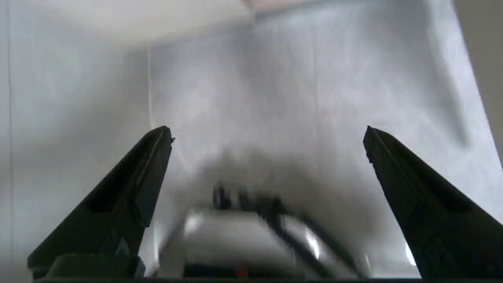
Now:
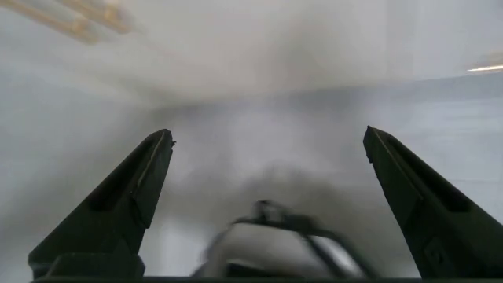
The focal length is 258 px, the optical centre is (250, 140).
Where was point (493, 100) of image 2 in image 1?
out of view
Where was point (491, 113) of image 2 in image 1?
out of view
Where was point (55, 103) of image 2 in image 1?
out of view
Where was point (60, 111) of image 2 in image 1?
out of view
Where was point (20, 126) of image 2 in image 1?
out of view
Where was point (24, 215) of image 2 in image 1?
out of view
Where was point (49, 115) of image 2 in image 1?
out of view
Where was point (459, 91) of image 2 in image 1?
out of view
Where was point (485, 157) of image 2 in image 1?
out of view
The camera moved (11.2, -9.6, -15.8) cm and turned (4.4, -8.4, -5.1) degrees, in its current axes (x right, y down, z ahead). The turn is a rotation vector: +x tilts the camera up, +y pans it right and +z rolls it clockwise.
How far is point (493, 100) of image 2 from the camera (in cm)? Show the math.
Same point in image 1: out of view, so can't triangulate
Depth ≈ 57.5 cm
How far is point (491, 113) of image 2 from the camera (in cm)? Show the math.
Same point in image 1: out of view, so can't triangulate
Depth ≈ 57.8 cm
